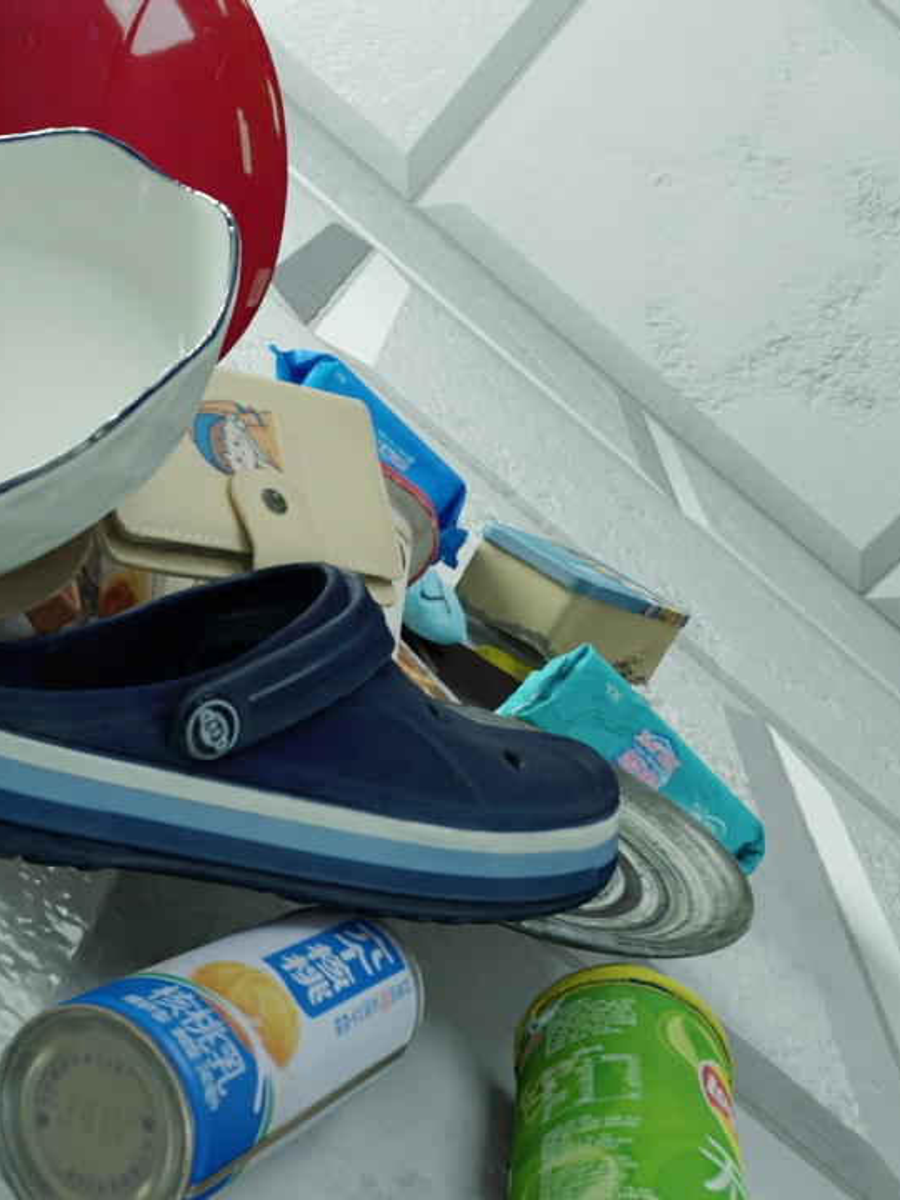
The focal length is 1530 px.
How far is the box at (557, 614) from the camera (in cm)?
93.7
